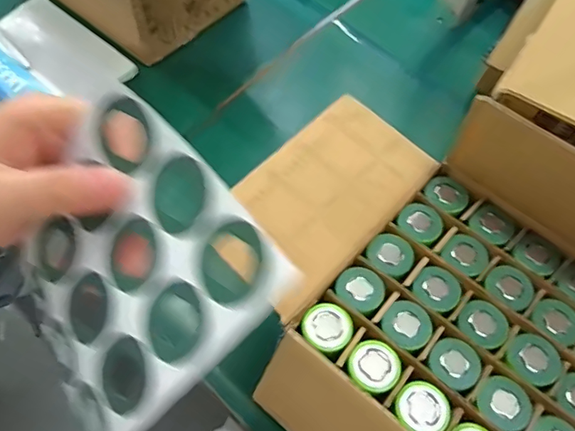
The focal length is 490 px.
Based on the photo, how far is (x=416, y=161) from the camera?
1.272ft

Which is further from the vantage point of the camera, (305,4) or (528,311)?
(305,4)

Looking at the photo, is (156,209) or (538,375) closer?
(156,209)

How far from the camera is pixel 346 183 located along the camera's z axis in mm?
365

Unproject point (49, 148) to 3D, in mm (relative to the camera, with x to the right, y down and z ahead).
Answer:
(-103, -29, 206)

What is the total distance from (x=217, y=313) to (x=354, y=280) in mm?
187

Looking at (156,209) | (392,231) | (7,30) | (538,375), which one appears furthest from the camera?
(7,30)

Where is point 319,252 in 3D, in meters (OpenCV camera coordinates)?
(0.022, 0.026, 0.342)

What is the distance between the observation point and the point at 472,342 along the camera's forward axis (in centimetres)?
33.0

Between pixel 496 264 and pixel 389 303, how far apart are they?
0.09 metres

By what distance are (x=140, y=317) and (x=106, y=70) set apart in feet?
1.71

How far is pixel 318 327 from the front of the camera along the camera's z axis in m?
0.33

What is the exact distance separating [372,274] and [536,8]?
0.34 m

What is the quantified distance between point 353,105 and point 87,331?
0.28 m

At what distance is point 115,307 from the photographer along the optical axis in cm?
19.7

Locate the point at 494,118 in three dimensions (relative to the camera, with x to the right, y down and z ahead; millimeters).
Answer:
(130, -61, 316)

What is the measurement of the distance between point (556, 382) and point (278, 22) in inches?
23.73

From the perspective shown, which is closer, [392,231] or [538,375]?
[538,375]

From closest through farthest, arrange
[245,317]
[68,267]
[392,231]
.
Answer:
[245,317] → [68,267] → [392,231]

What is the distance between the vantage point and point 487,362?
324 mm

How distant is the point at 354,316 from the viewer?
33.2 centimetres

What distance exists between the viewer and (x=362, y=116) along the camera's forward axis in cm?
40.1

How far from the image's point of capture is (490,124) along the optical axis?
323 millimetres
